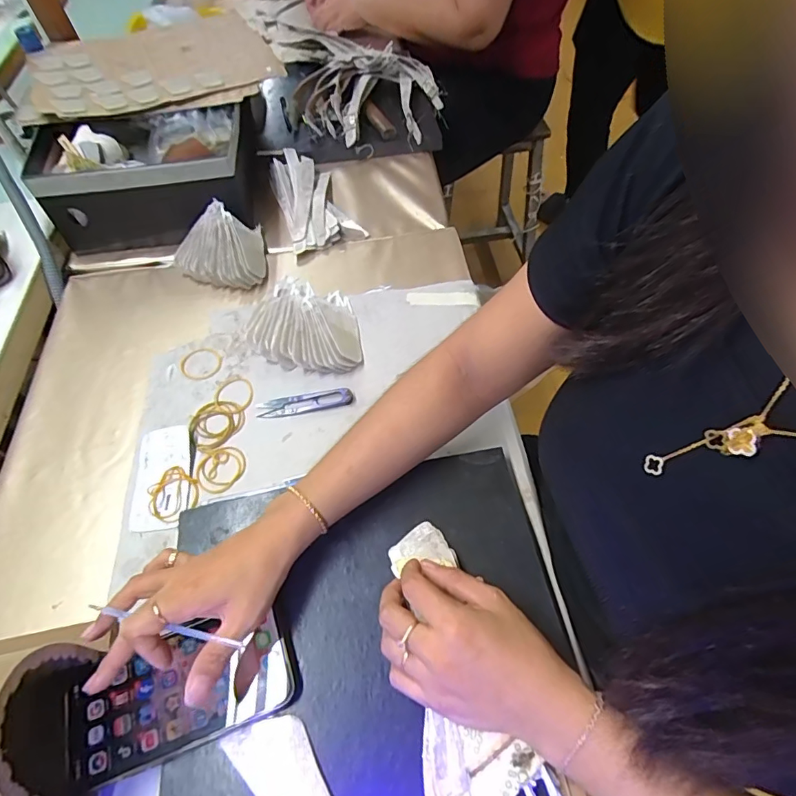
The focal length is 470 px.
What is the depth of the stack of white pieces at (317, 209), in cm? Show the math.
Edge pixels: (291, 148), (324, 248)
Physical size ~ 15.4 cm
Size in pixels = sqrt((324 - 291)**2 + (248 - 148)**2) = 105 px
Depth = focal length * physical size / size in pixels = 470 * 15.4 / 105 = 68.9 cm
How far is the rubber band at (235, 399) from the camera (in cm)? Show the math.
Edge pixels: (214, 395), (253, 395)
Physical size ~ 4.4 cm
Size in pixels = 253 - 214 = 39 px
Depth = focal length * physical size / size in pixels = 470 * 4.4 / 39 = 53.0 cm
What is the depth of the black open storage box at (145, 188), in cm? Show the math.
Edge pixels: (21, 178), (257, 149)
Physical size ~ 32.5 cm
Size in pixels = sqrt((257 - 21)**2 + (178 - 149)**2) = 238 px
Depth = focal length * physical size / size in pixels = 470 * 32.5 / 238 = 64.2 cm
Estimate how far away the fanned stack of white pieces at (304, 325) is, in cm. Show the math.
Edge pixels: (245, 329), (359, 329)
Physical size ~ 13.2 cm
Size in pixels = 359 - 245 = 114 px
Depth = focal length * physical size / size in pixels = 470 * 13.2 / 114 = 54.4 cm
